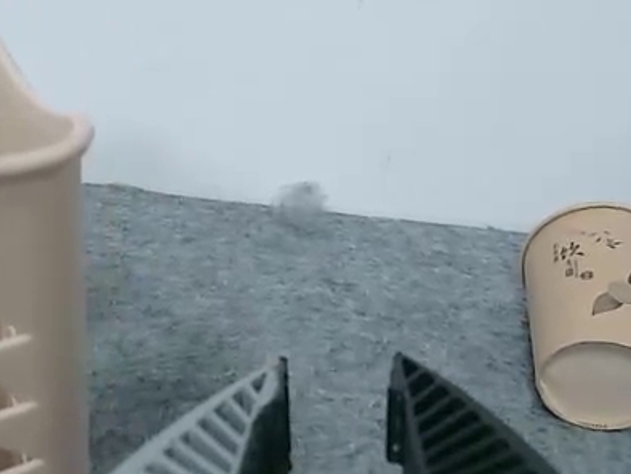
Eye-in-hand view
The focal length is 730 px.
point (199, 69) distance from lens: 371 millimetres.
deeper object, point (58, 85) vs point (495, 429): Point (58, 85).
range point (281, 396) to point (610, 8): 302 millimetres.
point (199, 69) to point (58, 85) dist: 74 millimetres.
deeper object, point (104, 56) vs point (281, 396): Point (104, 56).
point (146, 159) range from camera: 391 millimetres.
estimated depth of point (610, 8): 347 millimetres.
